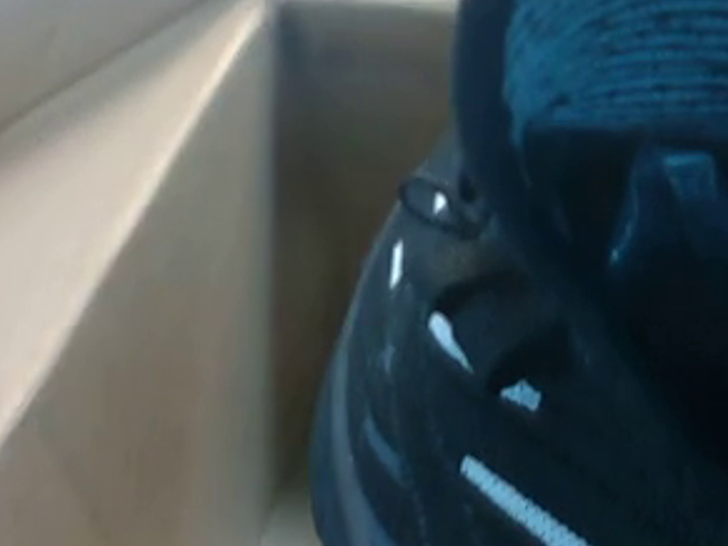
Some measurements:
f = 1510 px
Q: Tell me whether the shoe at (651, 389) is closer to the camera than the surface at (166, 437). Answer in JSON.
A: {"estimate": true}
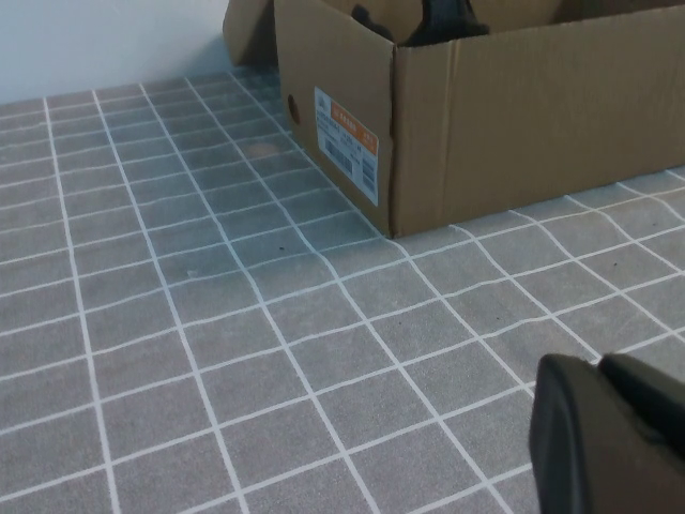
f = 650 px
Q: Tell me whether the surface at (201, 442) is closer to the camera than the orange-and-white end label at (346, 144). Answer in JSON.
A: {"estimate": true}
